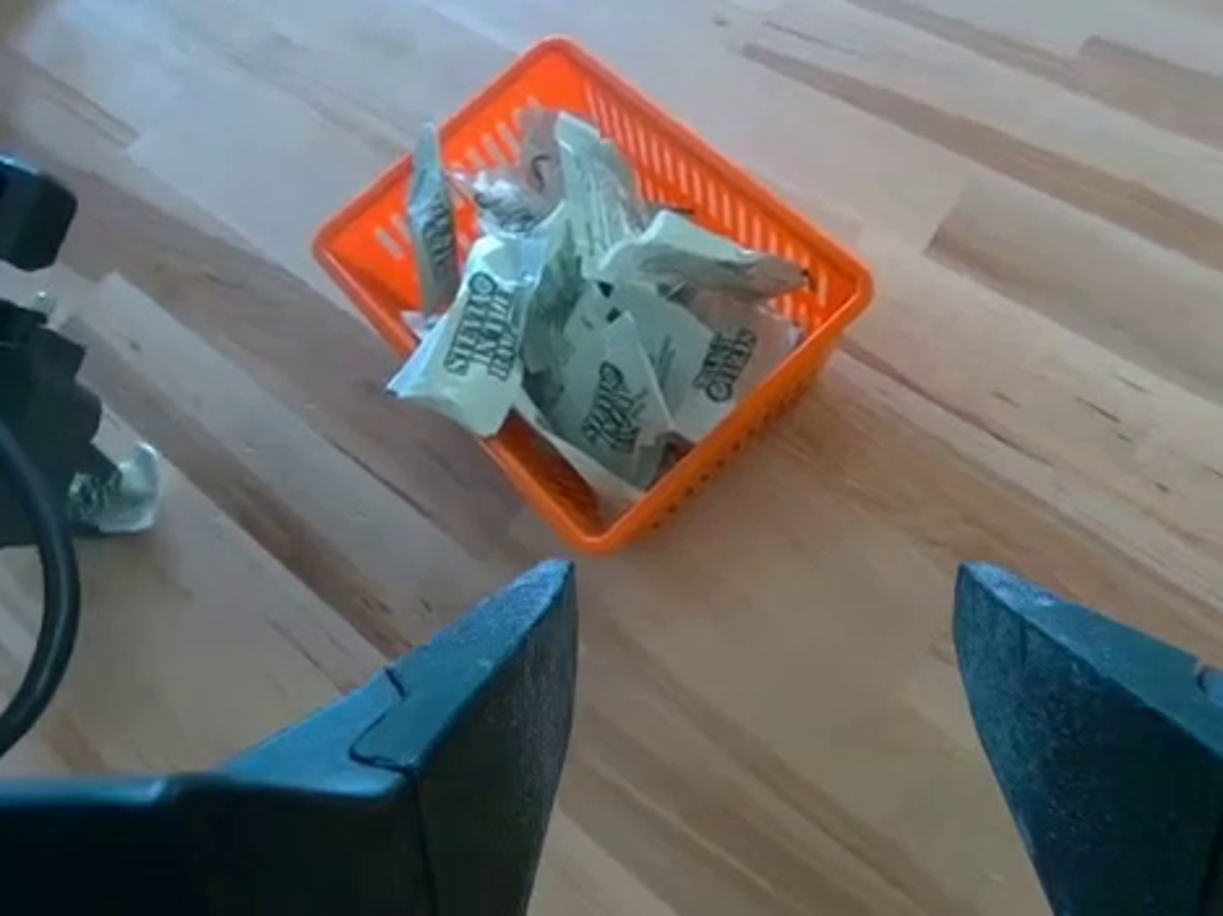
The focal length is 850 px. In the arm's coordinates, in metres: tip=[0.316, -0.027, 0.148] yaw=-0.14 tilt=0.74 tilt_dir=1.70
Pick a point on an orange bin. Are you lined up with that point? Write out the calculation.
Orange bin: pixel (559, 79)
Where the gripper would land if lowered straight down: (858, 687)
Gap right in the picture ~ -0.087 m
Gap up in the picture ~ 0.203 m
Picture right, in the arm's axes = (cos(yaw), sin(yaw)) = (cos(-0.14), sin(-0.14)) = (0.990, -0.140)
Picture up, in the arm's axes = (-sin(yaw), cos(yaw)) = (0.140, 0.990)
Move = gap right * picture right + gap up * picture up = -0.087 * (0.990, -0.140) + 0.203 * (0.140, 0.990) = (-0.058, 0.213) m
New position = tip + move = (0.316, -0.027) + (-0.058, 0.213) = (0.258, 0.186) m
Length of the move = sqrt((-0.058)**2 + 0.213**2) = 0.221 m
Lined up (within 0.02 m)? 0.221 >= 0.02, so no
